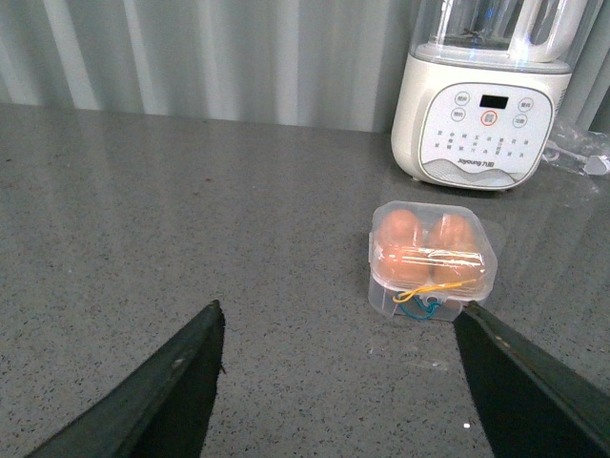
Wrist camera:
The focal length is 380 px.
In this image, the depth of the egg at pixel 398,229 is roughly 13.4 inches.
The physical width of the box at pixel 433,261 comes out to 3.9 inches.
